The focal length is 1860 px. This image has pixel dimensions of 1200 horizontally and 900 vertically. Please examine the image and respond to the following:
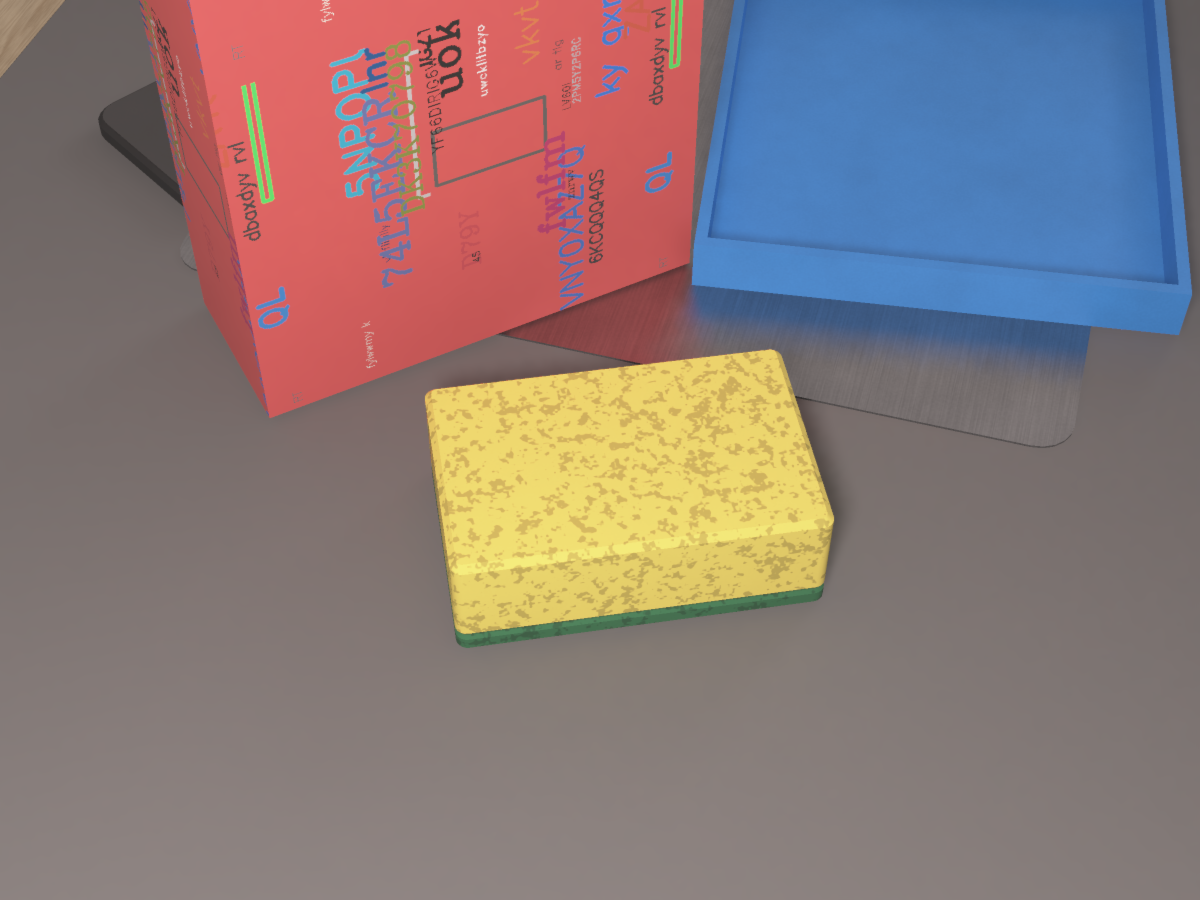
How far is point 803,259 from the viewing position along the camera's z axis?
630mm

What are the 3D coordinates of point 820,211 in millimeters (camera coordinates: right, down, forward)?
(79, -85, 667)

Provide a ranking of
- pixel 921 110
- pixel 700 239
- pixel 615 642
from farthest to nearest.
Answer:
1. pixel 921 110
2. pixel 700 239
3. pixel 615 642

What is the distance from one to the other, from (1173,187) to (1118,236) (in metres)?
0.025

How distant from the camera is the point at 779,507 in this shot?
1.744 feet

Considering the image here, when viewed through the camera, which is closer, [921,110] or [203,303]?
[203,303]

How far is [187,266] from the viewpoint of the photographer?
65.2cm

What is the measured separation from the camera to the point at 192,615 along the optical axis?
55.3 cm

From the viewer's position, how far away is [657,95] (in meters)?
0.588

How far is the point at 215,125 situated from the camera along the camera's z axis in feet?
1.683

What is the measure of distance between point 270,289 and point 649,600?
0.149m

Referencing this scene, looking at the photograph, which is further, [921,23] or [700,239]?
[921,23]

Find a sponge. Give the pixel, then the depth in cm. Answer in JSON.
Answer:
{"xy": [625, 497], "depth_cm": 53.4}

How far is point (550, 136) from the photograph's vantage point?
0.578m

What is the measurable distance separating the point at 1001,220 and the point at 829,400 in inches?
4.29

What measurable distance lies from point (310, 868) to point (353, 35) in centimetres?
22.7

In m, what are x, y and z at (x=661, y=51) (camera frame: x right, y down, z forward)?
(0.019, -0.123, 0.576)

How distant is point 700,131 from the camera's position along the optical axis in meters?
0.701
